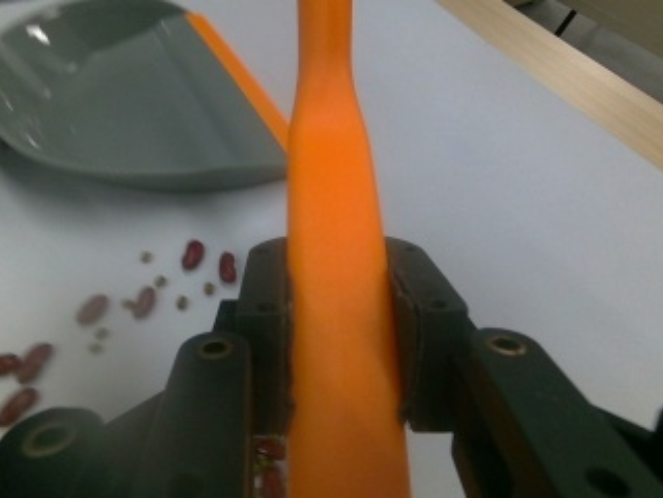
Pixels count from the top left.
Depth to pixel <407, 413>, please. (Unit: inches) Format: JSON
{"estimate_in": 3.1}

Quick one: depth of pixel <508, 175>? (Unit: inches) Format: JSON
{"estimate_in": 10.5}

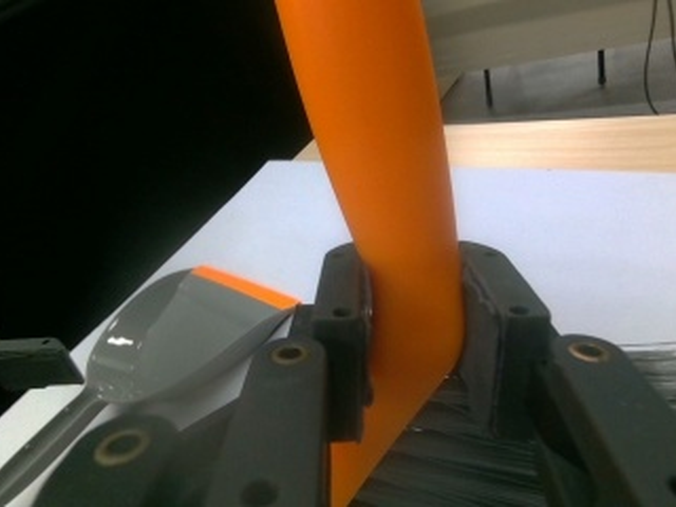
Depth to pixel <229, 165>, please. (Unit: inches) Format: JSON
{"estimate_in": 40.5}

Quick one: depth of pixel <339, 134>? (Unit: inches) Format: JSON
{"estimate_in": 3.2}

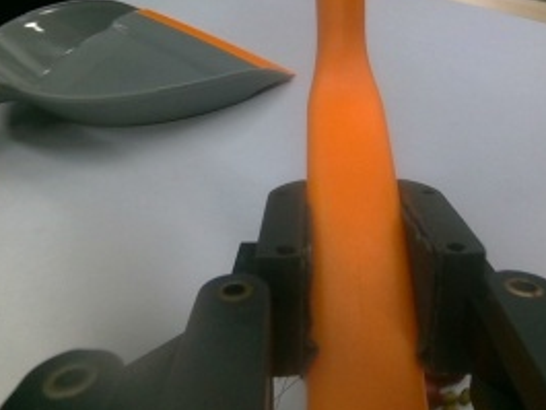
Depth to pixel <441, 46>, please. (Unit: inches) Format: JSON
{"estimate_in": 12.3}

Quick one: depth of pixel <464, 254>? (Unit: inches) Format: JSON
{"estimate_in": 2.8}

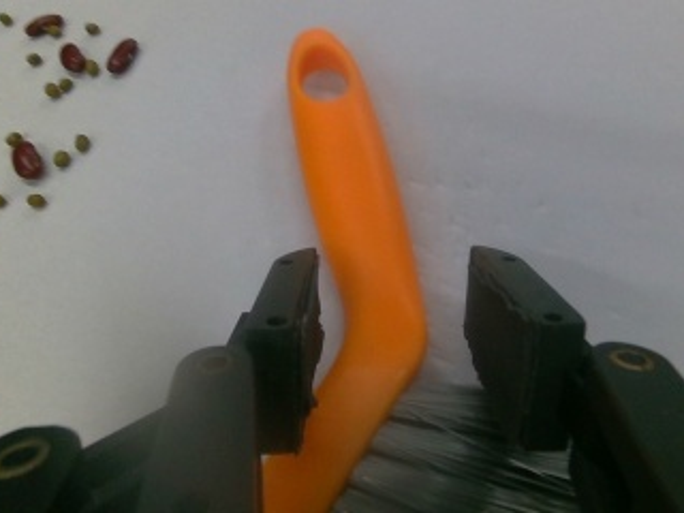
Depth to pixel <56, 445>, please. (Unit: inches) Format: JSON
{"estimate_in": 2.2}

Quick one: depth of pixel <92, 78>? (Unit: inches) Format: JSON
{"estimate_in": 6.7}

